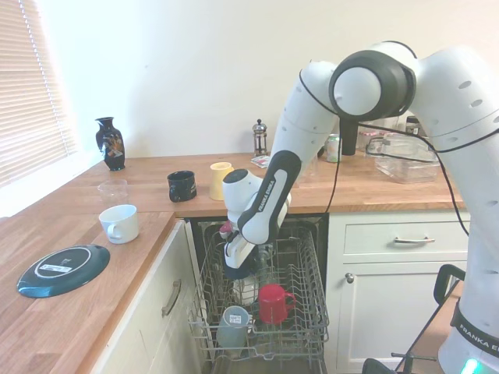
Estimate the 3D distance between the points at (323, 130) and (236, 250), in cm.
40.3
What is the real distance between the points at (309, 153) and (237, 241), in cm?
34.5
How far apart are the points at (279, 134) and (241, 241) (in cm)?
33.8
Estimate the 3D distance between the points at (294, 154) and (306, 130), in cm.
5.3
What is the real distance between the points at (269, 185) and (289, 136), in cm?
11.1
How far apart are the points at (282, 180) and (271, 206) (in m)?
0.068
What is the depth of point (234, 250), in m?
0.835
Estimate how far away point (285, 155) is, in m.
0.631
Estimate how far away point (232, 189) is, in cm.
78.1
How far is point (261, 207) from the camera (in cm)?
69.2
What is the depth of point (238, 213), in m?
0.819
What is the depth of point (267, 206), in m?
0.687
